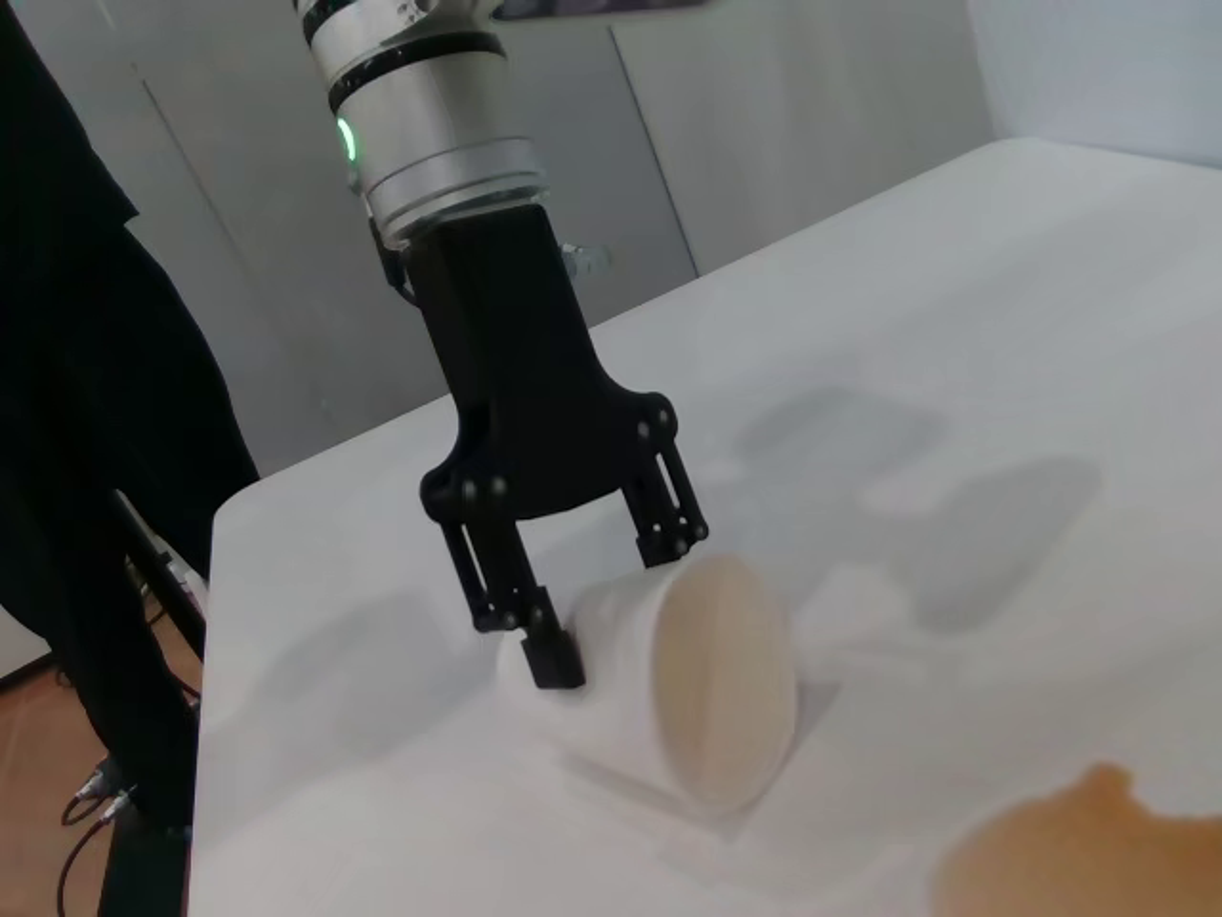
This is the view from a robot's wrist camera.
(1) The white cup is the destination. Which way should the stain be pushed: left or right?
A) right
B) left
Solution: B)
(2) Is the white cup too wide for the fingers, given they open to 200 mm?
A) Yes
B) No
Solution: B)
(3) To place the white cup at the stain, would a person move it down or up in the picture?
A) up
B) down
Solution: B)
